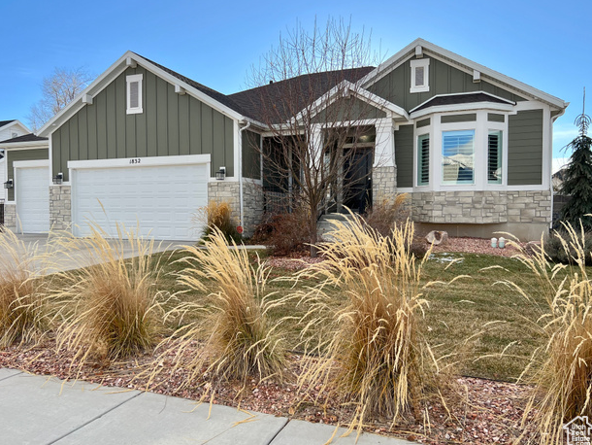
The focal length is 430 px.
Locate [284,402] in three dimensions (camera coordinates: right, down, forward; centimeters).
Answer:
(-7, 109, 261)

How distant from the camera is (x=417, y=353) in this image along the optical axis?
95.0 inches

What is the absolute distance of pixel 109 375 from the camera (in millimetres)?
3045

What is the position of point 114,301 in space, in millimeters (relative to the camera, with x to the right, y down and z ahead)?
(-1379, 599, 3237)

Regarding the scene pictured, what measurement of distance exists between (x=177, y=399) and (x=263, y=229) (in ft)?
28.8

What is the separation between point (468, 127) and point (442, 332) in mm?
8493

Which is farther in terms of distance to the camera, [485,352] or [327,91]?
[327,91]

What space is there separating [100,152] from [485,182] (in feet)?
36.4

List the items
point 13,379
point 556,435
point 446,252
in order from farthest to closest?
point 446,252 > point 13,379 > point 556,435

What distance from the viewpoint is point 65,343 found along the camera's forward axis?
3.62 meters

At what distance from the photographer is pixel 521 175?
37.3 ft

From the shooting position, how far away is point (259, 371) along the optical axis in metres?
2.79

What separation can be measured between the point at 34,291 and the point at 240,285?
2198mm

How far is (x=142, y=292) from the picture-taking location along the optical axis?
340cm

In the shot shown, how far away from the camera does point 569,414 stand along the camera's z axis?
2090mm

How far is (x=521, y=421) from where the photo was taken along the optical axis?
85.9 inches

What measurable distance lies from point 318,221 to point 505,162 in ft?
16.9

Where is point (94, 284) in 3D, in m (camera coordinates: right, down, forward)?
(-1.54, 0.47, 3.25)

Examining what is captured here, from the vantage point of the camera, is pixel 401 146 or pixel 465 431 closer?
pixel 465 431

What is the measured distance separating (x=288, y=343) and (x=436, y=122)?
932 centimetres

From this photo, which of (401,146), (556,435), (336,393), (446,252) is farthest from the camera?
(401,146)

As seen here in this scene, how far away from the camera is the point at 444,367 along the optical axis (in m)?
2.48

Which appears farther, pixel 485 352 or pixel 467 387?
pixel 485 352
